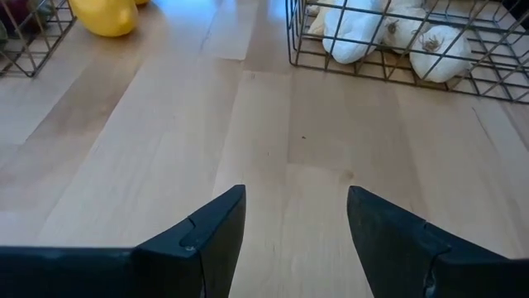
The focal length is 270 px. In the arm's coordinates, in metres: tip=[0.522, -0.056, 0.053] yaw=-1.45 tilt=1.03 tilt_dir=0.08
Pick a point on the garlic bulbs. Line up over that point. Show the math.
Garlic bulbs: pixel (388, 37)
Going straight down, the gripper lands at: (278, 247)
Gap right in the picture: about 0.111 m
Gap up in the picture: about 0.195 m
Picture right, in the arm's axes = (cos(yaw), sin(yaw)) = (cos(-1.45), sin(-1.45)) = (0.121, -0.993)
Picture up, in the arm's axes = (-sin(yaw), cos(yaw)) = (0.993, 0.121)
Move = gap right * picture right + gap up * picture up = 0.111 * (0.121, -0.993) + 0.195 * (0.993, 0.121) = (0.207, -0.087) m
Target = tip + move = (0.522, -0.056) + (0.207, -0.087) = (0.729, -0.143) m
Distance to move = sqrt(0.207^2 + (-0.087)^2) = 0.225 m
Lined up before moving (within 0.02 m)? 0.225 >= 0.02, so no
